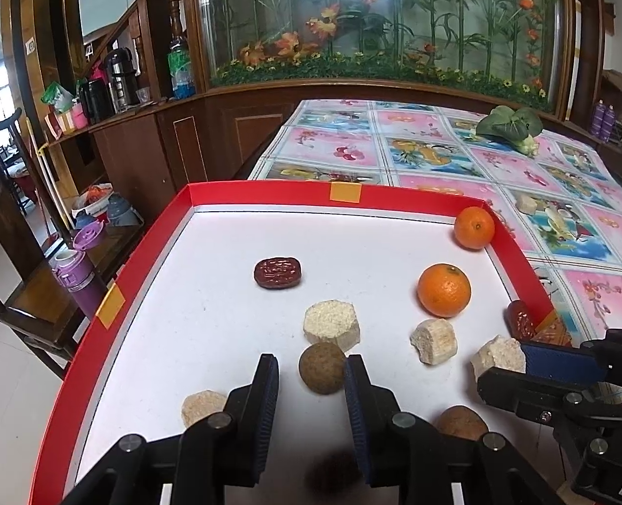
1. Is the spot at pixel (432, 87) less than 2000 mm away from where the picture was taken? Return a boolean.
True
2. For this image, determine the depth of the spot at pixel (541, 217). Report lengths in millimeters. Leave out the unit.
271
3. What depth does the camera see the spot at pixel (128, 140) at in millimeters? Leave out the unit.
1201
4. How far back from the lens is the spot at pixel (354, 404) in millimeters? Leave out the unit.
89
